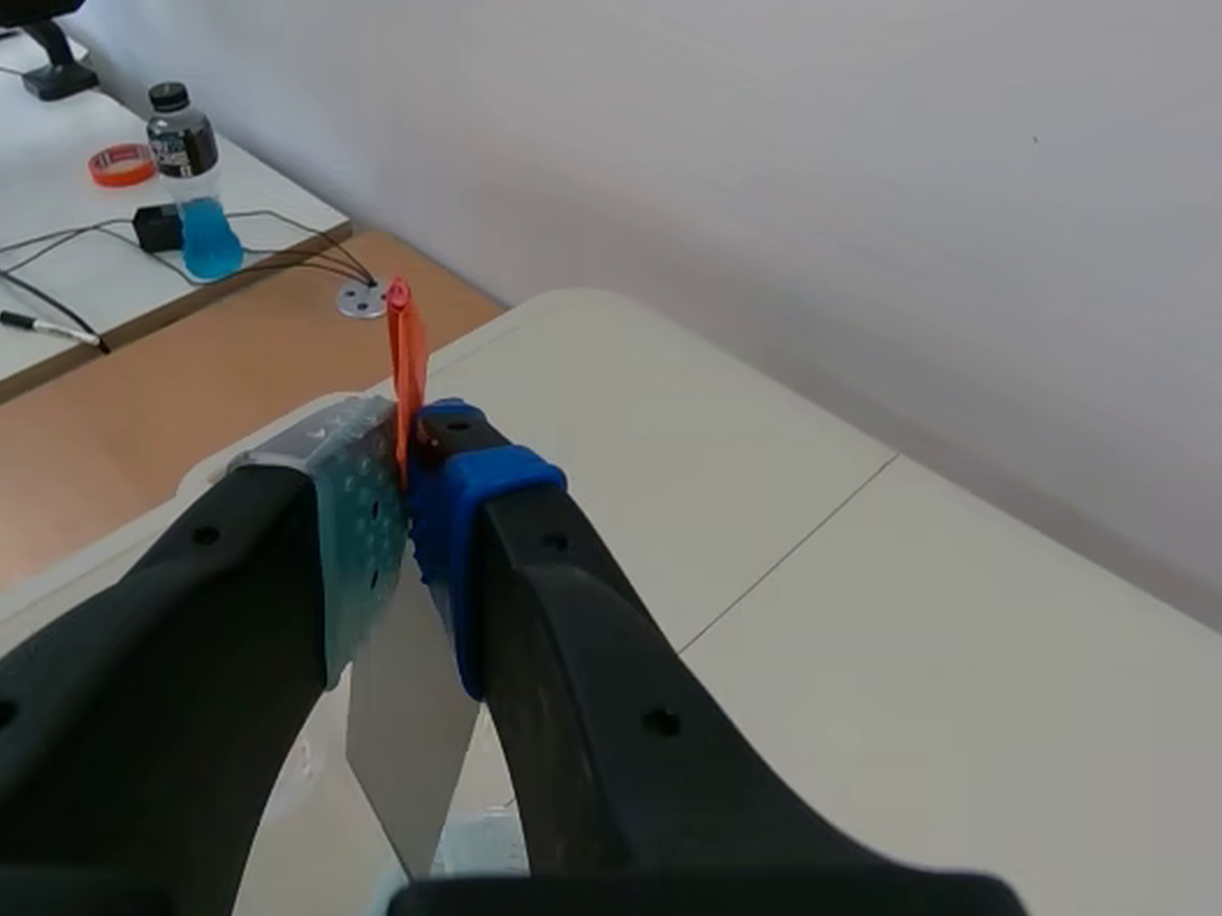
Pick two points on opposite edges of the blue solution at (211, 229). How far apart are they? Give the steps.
Physical size ≈ 9.4 cm
Opposite edges: (210, 197), (214, 278)
Size in the image = sqrt((214 - 210)^2 + (278 - 197)^2) = 81 px
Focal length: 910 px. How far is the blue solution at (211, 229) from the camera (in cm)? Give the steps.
Depth = focal length * physical size / size in the image = 910 * 9.4 / 81 = 105.6 cm
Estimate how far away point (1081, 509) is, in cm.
62.7
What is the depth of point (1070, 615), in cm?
46.9
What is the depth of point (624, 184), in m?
0.81
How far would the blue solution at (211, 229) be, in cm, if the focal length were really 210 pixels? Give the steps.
Depth = focal length * physical size / size in the image = 210 * 9.4 / 81 = 24.4 cm
